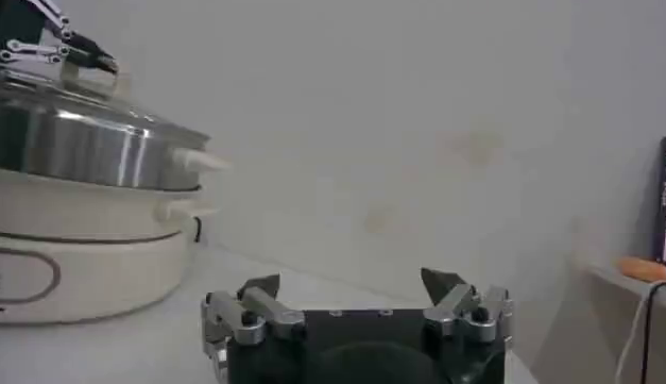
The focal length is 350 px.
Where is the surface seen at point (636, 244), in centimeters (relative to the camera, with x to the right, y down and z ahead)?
(55.4, 9.5, 61.8)

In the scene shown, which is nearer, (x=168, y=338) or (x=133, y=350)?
(x=133, y=350)

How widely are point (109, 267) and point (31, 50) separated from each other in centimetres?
23.7

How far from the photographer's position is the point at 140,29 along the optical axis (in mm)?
743

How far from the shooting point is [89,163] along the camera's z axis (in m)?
0.329

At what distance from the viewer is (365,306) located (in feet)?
1.956

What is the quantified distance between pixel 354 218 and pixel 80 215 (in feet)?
1.519

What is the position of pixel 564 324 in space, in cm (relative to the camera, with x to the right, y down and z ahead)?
(43.8, 25.1, 64.2)

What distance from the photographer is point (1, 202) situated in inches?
12.11

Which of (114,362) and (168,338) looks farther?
(168,338)

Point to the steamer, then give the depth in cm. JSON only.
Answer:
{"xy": [85, 144], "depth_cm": 32.4}

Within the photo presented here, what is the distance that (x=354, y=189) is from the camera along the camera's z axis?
0.693 m

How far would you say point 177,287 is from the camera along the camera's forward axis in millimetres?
500

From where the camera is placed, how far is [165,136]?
1.246 ft

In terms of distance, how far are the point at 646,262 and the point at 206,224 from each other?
79.1 centimetres

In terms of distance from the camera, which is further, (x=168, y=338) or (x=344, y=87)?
(x=344, y=87)

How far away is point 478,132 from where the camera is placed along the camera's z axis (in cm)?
65.1

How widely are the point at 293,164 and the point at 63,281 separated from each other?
44.0 cm
